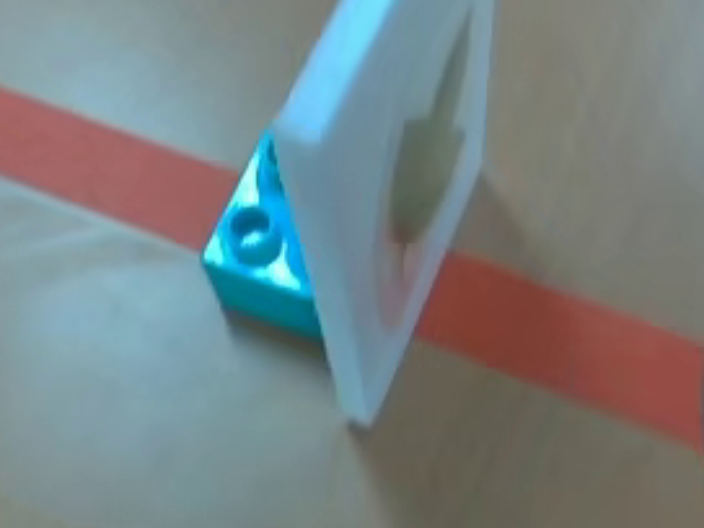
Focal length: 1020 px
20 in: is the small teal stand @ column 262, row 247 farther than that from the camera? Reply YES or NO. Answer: NO
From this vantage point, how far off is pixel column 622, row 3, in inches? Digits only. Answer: 8.7
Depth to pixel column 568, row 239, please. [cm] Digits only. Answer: 19.7
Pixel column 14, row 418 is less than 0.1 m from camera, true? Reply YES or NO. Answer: NO
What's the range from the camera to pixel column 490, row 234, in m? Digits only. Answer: 0.197
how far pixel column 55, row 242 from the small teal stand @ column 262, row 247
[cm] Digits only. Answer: 4.8
